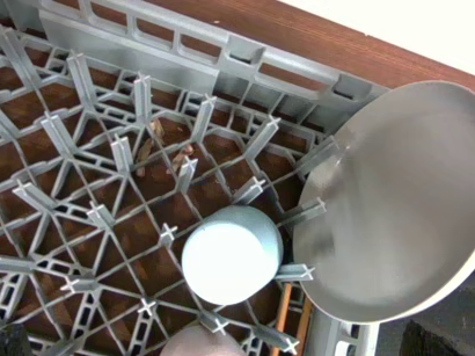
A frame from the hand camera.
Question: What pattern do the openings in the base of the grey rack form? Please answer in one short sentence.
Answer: The openings form a criss-cross lattice pattern.

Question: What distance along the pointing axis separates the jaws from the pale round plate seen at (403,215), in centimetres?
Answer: 17.1 cm

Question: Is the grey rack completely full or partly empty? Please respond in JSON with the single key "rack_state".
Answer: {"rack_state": "partly empty"}

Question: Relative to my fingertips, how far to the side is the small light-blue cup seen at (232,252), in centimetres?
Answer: right 1.0 cm

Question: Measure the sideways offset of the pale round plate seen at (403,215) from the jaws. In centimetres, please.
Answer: right 13.4 cm

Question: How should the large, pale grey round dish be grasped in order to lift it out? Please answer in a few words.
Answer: Grip its exposed rim gently.

